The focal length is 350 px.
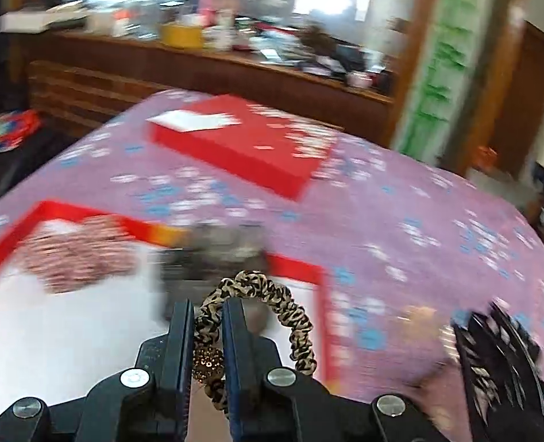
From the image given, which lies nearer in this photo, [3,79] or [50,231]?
[50,231]

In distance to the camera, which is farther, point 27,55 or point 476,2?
point 27,55

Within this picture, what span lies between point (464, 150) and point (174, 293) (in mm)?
914

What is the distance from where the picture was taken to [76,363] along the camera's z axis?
18.9 centimetres

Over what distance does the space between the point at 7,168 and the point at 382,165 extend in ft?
2.98

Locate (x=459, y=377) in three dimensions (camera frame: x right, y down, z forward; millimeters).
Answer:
(184, 144, 277)

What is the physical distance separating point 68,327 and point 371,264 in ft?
1.01

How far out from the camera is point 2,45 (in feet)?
2.74

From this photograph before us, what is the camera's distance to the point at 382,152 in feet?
2.34

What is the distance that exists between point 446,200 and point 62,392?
0.66 metres

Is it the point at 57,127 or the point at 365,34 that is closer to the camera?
the point at 365,34

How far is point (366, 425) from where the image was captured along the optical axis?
0.223 ft

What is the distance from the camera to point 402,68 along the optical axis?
2.562 ft

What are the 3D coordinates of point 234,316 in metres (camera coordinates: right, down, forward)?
(-0.011, 0.030, 0.108)

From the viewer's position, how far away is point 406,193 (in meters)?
0.58

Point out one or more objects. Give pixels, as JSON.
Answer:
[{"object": "soft scrunchie", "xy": [258, 316]}]

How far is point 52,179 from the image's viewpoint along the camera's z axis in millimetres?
346

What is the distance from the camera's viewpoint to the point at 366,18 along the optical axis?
83.8cm
